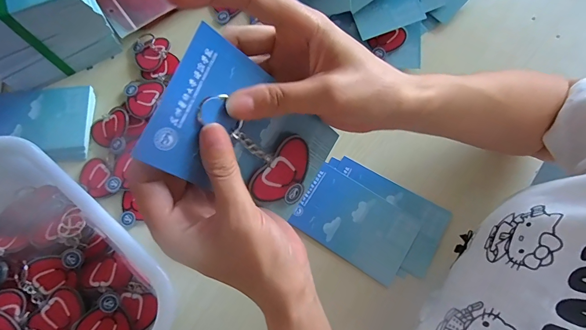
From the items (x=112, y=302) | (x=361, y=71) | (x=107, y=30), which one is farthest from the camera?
(x=107, y=30)

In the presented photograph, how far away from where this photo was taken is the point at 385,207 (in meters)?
0.381

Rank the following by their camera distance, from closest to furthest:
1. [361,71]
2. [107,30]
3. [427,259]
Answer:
[361,71], [427,259], [107,30]

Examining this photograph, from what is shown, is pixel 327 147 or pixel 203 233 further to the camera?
pixel 327 147

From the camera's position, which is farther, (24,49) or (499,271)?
(24,49)

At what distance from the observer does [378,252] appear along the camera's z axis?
369 millimetres

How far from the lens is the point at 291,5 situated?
193 millimetres

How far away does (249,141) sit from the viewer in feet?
0.685

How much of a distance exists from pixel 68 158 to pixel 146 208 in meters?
0.280

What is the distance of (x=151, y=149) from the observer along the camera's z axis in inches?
6.85

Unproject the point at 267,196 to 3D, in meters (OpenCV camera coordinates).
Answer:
(-0.018, 0.022, 0.236)

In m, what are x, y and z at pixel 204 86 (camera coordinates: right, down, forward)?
(-0.049, -0.043, 0.186)

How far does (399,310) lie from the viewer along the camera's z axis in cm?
34.6

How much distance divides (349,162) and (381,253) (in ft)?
0.351

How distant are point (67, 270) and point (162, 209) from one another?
213mm

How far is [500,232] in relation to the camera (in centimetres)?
26.2

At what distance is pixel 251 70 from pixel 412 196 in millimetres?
258

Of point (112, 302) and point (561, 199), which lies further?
point (112, 302)

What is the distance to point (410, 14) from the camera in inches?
16.59

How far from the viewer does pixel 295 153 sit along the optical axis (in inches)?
9.19

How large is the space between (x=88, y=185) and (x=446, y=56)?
468 mm

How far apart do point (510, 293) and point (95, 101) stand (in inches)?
18.43

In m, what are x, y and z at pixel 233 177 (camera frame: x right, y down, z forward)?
(-0.033, 0.007, 0.189)
